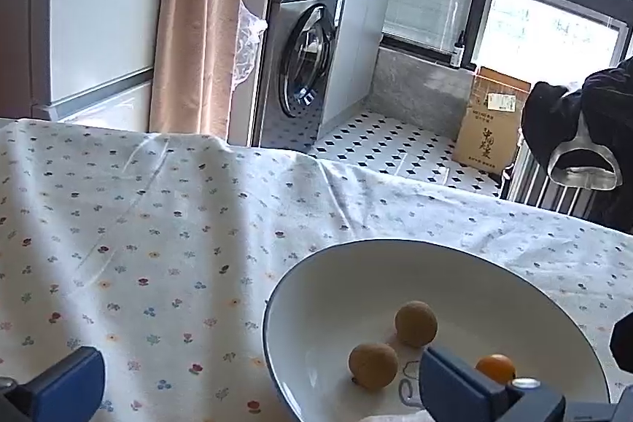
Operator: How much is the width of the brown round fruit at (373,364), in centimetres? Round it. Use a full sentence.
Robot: A gripper closing on the brown round fruit at (373,364) needs an opening of about 3cm.
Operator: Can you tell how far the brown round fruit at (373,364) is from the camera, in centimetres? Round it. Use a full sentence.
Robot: The picture puts the brown round fruit at (373,364) at a depth of 28cm.
